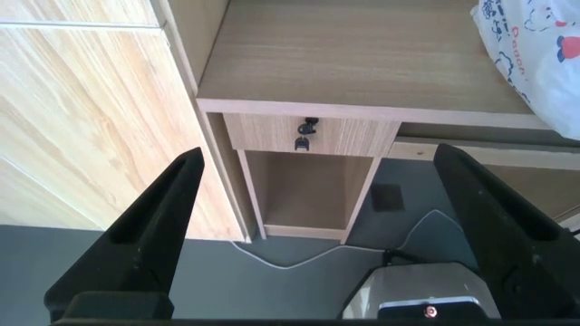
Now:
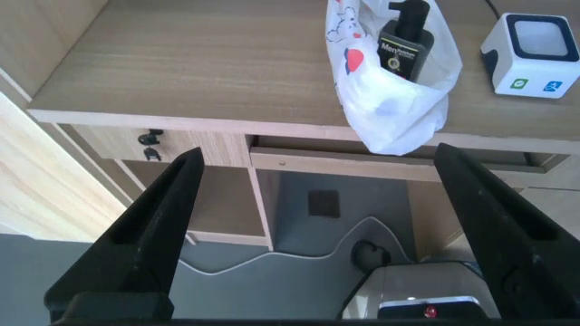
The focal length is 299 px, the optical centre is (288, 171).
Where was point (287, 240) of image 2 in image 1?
[359, 233]
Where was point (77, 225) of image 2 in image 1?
hidden
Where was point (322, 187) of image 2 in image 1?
[385, 181]
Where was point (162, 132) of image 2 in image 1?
[317, 121]
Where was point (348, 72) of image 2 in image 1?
[562, 59]
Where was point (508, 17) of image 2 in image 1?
out of view
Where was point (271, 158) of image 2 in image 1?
[412, 147]
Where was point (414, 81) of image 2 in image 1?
out of view
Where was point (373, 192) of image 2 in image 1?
[436, 185]
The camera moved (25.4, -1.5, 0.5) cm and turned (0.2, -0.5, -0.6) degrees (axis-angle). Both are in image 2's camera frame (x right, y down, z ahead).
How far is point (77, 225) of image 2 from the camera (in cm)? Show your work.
In image 1: hidden, so can't triangulate
Depth by eye ~ 88.8 cm
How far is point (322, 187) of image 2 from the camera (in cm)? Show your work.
In image 1: (385, 181)
Lens distortion: small
Without the rotation = (385, 181) rotated by (-0.2, 0.5, 0.6) degrees = (388, 183)
Parallax in x = 388 - 322 = 66 px
Pixels from centre = 388 - 288 = 100 px
Depth = (focal length * move right - pixels from centre * move ahead) / parallax = (299 * 25.4 - 100 * 0.5) / 66 = (7594.6 - 50) / 66 = 7544.6 / 66 = 114.3 cm
